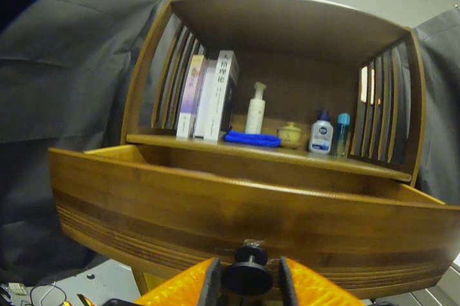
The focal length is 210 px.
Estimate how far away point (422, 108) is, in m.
0.284
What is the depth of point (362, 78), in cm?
55.6
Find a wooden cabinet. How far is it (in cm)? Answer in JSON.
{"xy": [285, 21], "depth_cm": 36.8}
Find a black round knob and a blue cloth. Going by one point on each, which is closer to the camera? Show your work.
Black round knob: pixel (247, 272), depth ≈ 13.5 cm
Blue cloth: pixel (252, 139), depth ≈ 49.4 cm
Comparison: 13.5 < 49.4
Closer to the camera: black round knob
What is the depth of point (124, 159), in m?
0.300
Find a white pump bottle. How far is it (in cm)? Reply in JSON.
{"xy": [255, 108], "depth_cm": 53.7}
